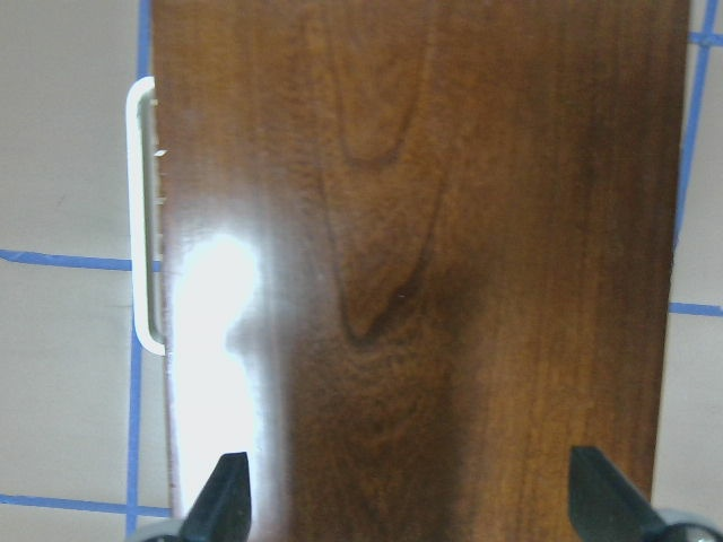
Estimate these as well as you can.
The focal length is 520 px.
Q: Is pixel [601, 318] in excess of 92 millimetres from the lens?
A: Yes
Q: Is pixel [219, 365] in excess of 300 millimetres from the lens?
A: No
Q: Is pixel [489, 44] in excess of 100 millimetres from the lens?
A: Yes
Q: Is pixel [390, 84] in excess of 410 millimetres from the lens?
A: No
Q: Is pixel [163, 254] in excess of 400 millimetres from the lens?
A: No
